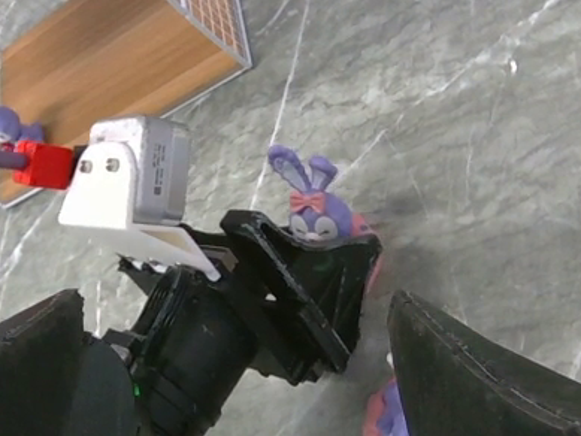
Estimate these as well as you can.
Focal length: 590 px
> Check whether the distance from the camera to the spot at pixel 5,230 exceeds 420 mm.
Yes
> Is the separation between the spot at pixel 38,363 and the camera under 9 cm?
No
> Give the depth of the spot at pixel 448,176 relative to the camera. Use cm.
The camera is 35.4 cm from the spot at pixel 448,176.
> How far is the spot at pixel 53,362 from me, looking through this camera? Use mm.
121 mm, roughly.
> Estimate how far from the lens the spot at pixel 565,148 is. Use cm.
32.7 cm.
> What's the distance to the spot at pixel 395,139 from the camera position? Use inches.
The spot at pixel 395,139 sits about 14.9 in away.
